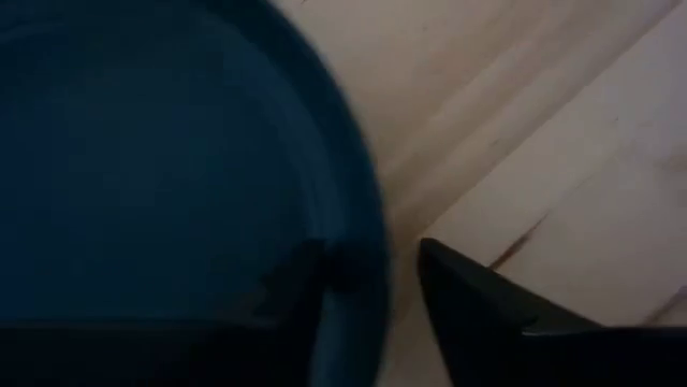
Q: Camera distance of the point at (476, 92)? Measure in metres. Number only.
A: 0.104
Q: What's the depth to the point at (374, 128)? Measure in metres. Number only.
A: 0.109
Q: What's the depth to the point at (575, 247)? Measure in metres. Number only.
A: 0.097
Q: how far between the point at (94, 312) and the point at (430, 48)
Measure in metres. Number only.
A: 0.139
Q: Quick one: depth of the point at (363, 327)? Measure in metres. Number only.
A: 0.104
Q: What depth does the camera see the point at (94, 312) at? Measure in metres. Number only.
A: 0.115
